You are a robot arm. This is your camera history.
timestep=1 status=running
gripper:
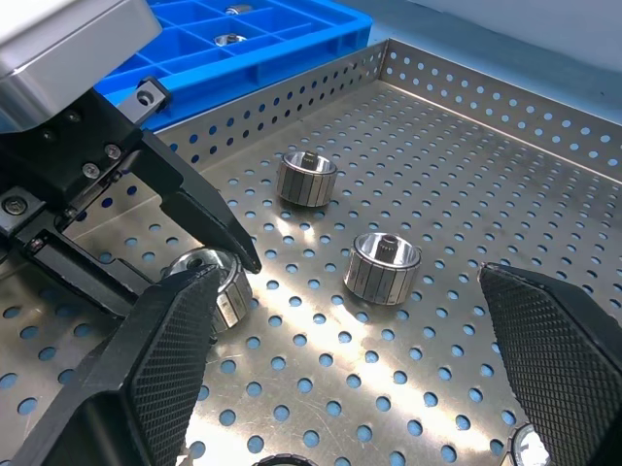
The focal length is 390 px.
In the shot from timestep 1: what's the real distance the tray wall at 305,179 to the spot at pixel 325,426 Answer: 14.0 cm
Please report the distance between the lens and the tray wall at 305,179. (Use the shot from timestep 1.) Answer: 24.0 cm
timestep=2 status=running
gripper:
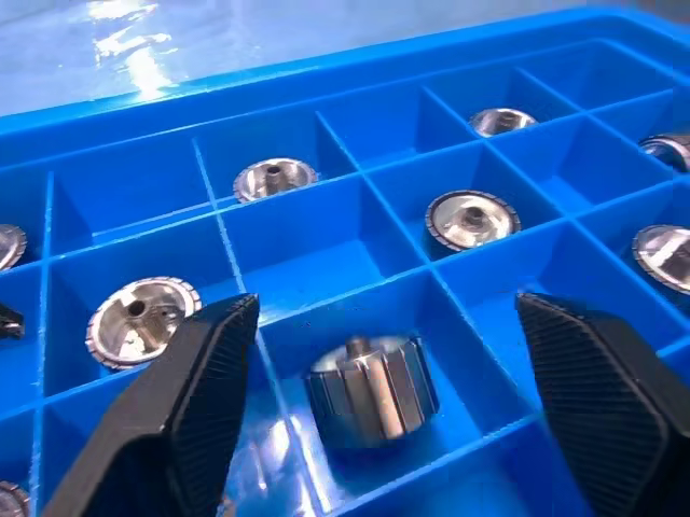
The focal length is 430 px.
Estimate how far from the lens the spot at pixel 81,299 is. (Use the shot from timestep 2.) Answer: 14.2 cm
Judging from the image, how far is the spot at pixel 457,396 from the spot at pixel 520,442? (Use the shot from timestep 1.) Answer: 3.0 cm
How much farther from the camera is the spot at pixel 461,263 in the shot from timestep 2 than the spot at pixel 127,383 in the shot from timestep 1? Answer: 8.0 cm
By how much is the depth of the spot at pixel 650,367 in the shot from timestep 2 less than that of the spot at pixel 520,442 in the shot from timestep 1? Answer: 8.8 cm
